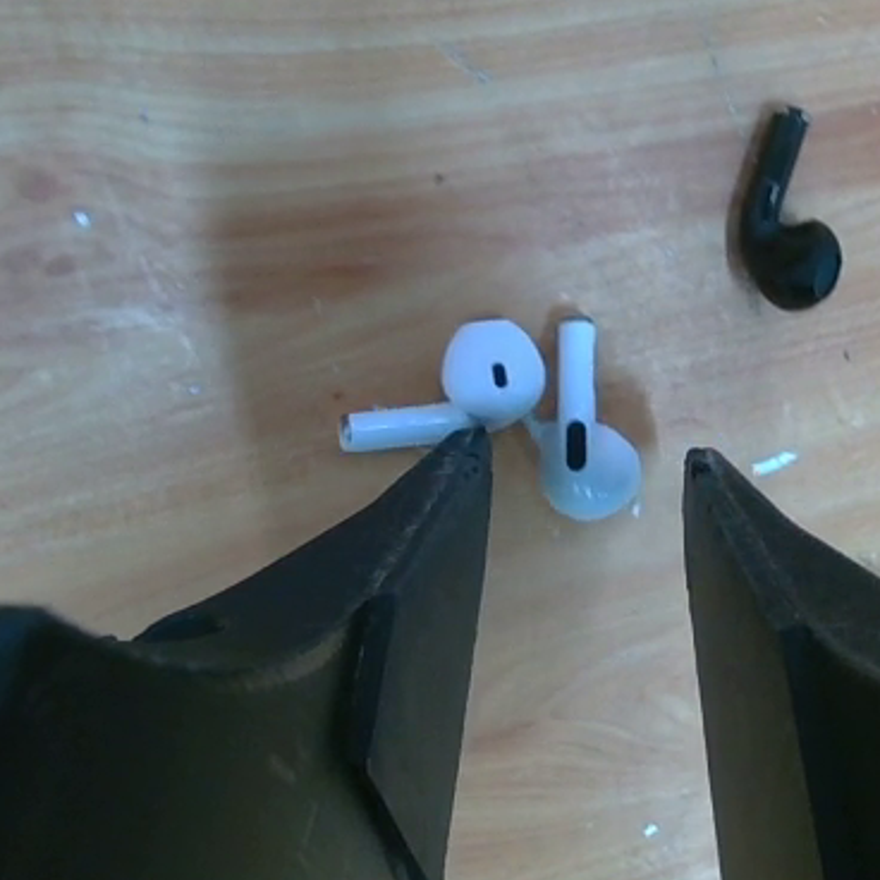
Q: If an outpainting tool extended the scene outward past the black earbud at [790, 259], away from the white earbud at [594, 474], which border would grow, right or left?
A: right
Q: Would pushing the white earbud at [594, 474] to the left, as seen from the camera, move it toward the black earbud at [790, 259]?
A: no
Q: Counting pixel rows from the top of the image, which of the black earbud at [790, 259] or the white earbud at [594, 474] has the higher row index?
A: the white earbud
